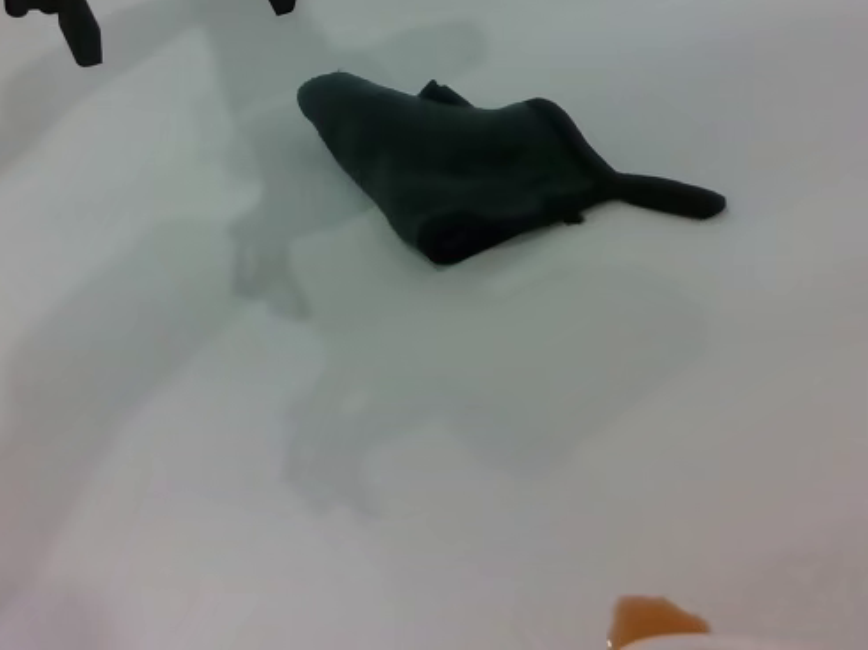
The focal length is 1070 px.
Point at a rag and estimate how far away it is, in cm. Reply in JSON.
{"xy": [469, 165], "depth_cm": 44.1}
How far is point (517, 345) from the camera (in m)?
0.390
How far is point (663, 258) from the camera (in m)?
0.412
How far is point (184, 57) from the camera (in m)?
0.583
